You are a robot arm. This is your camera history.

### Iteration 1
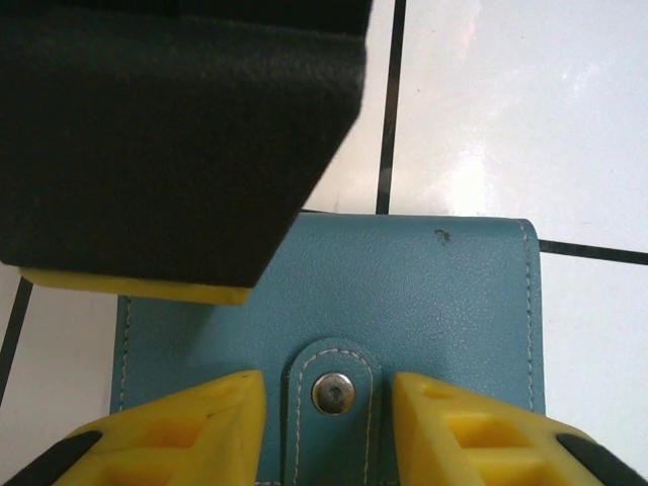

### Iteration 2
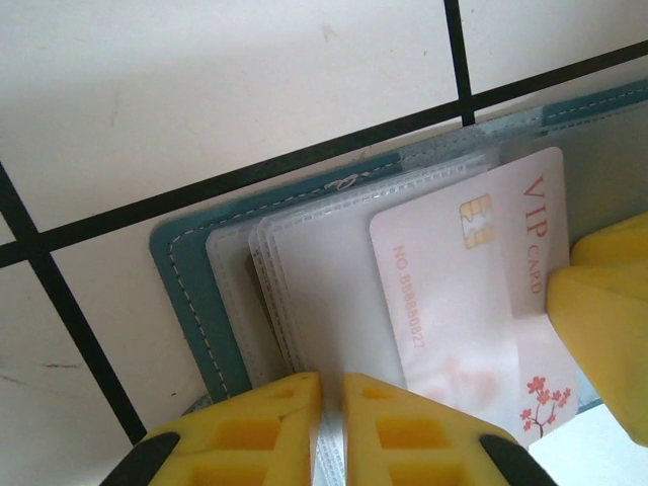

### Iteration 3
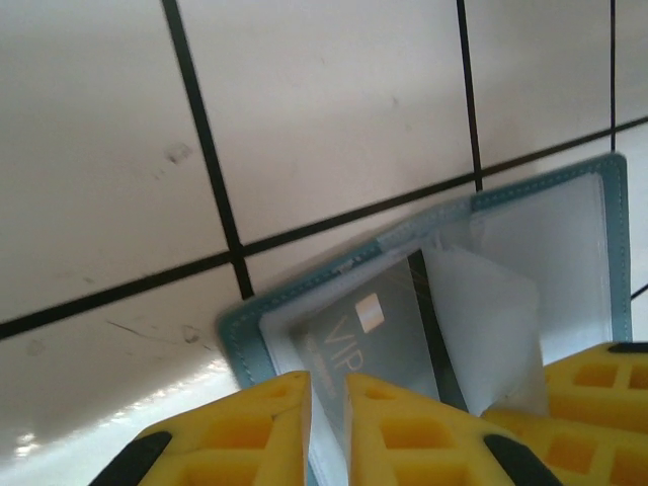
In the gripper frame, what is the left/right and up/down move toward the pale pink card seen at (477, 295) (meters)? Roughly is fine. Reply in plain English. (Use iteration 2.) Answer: That's 0.04 m right and 0.02 m up.
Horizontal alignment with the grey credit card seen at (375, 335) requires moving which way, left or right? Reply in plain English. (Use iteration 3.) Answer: That's right.
